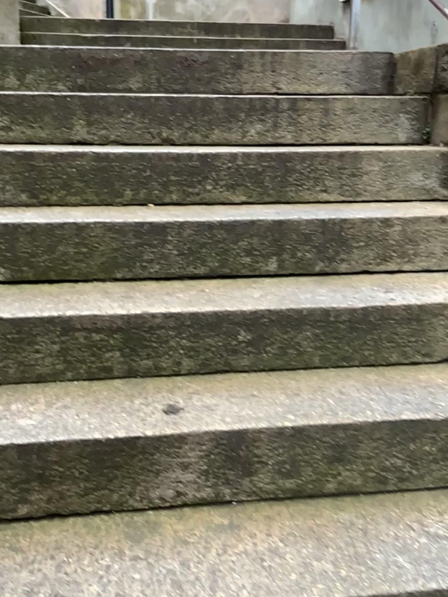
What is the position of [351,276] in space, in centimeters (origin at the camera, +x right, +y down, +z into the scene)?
(36, -6, 209)

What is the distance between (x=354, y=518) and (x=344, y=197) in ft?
3.60

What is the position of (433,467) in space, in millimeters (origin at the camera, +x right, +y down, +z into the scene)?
(438, 354, 1554)

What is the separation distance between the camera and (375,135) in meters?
2.58

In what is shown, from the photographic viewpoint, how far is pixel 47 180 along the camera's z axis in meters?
2.15

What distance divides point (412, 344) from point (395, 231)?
41cm

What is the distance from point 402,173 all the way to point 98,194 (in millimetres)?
989

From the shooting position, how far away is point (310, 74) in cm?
291

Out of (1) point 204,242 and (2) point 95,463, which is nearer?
(2) point 95,463

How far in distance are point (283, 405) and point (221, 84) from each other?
1.59m

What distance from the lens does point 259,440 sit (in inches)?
57.9

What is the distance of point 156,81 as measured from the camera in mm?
2742

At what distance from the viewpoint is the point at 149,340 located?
5.58 ft

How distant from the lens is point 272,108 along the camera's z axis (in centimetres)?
264

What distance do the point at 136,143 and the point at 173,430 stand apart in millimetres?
1175

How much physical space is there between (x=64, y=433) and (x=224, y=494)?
35 centimetres

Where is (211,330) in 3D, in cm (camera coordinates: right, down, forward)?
(-3, 8, 173)

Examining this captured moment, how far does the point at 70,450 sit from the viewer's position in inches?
54.9

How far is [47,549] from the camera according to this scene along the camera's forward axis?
4.31ft
